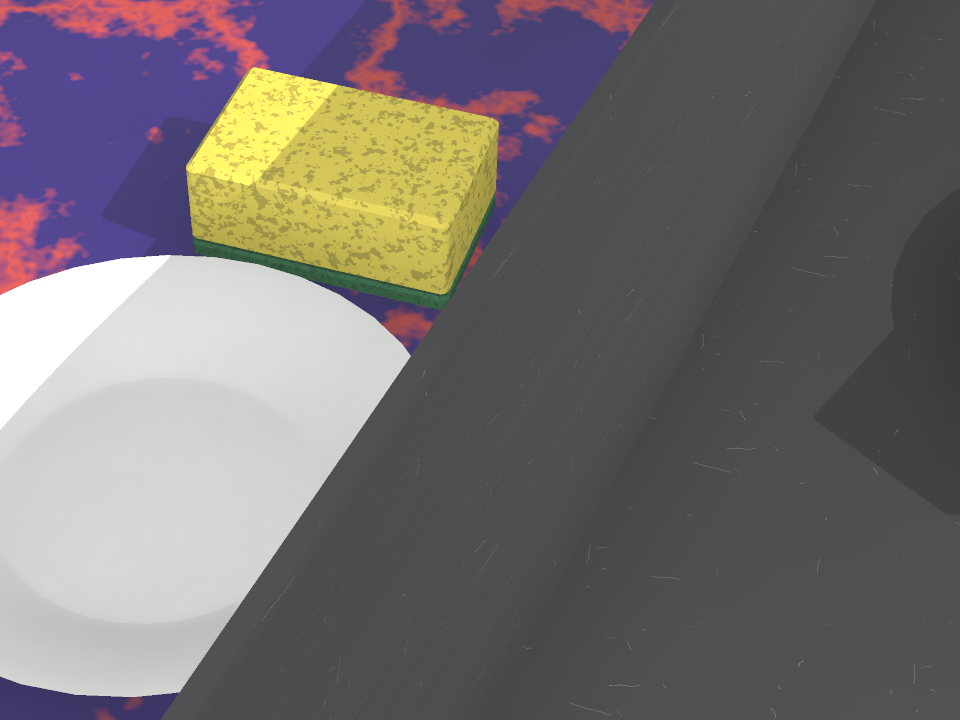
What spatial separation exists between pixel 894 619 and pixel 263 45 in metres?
0.328

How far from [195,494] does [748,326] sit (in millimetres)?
185

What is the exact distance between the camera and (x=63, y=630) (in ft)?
1.721

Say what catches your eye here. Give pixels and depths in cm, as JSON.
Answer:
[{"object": "sponge", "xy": [344, 187], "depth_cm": 61.2}]

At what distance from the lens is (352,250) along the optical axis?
62.1cm

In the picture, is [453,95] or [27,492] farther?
[453,95]

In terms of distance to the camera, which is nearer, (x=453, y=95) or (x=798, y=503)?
(x=798, y=503)

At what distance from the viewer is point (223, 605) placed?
538mm

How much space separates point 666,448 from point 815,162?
0.491ft

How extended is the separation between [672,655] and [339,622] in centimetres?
18.2

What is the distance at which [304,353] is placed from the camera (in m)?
0.596

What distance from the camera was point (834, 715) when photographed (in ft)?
1.706

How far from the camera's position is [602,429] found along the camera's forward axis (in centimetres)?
53.8

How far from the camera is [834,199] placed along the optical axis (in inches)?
26.36

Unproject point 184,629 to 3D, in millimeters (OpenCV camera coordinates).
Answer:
(-80, 73, 529)

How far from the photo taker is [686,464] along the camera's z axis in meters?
0.581

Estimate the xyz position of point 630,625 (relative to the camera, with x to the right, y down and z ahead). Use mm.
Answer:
(41, 73, 539)

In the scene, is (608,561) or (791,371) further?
(791,371)
